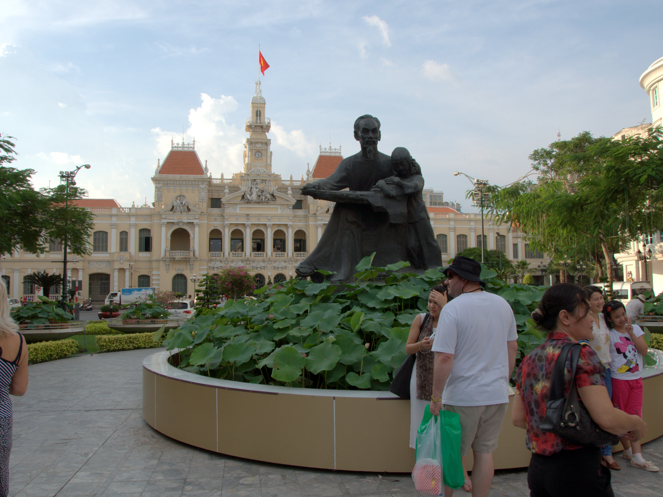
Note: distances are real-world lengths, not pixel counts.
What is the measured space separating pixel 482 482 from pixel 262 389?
1445mm

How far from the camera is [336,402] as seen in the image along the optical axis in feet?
9.43

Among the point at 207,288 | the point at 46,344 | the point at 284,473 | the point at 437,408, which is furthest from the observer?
the point at 207,288

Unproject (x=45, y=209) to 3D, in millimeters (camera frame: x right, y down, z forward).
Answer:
(-9590, -1308, 16045)

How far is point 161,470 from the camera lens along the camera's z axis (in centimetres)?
304

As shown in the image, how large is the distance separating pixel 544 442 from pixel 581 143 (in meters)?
27.3

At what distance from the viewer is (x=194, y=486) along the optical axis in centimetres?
279

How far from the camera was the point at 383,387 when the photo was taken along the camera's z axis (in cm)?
323

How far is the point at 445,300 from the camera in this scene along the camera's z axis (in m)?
2.47

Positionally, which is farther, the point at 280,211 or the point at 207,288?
the point at 280,211

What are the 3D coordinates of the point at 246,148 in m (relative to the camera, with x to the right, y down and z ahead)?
(-9.23, -10.94, 51.87)

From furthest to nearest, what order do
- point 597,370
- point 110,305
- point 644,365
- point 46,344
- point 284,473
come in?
point 110,305 → point 46,344 → point 644,365 → point 284,473 → point 597,370

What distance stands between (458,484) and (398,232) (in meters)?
3.13

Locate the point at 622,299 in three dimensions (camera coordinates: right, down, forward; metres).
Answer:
(12.58, 2.20, 20.50)

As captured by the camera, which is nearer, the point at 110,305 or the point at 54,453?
the point at 54,453

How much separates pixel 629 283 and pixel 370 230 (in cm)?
1959

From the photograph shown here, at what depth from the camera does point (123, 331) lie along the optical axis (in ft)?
39.5

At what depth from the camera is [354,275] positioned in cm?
457

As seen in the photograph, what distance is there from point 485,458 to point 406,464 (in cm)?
74

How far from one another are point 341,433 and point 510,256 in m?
50.4

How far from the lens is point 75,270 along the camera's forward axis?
1667 inches

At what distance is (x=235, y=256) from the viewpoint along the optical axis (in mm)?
44526
